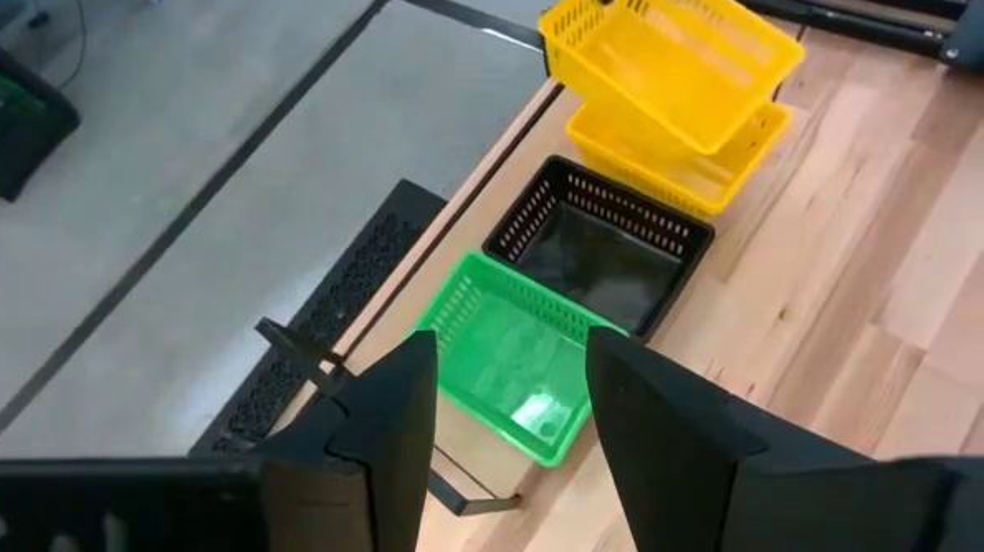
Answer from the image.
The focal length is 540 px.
Operator: Down or up in the image: which way moves the gripper away from the green basket at (516, 362)?
Robot: up
Operator: to line up with the black basket at (602, 261), should the gripper go left or right?
Robot: right
Operator: What's the sideways direction that gets the gripper clear of the green basket at (516, 362)?
Robot: left
Operator: The green basket at (516, 362) remains still. In the picture, must the black basket at (602, 261) travel down or up to get to it?
Robot: down
Operator: After a forward step of 60 cm, would the gripper's fingertips sit short of the green basket at (516, 362)?
Robot: no
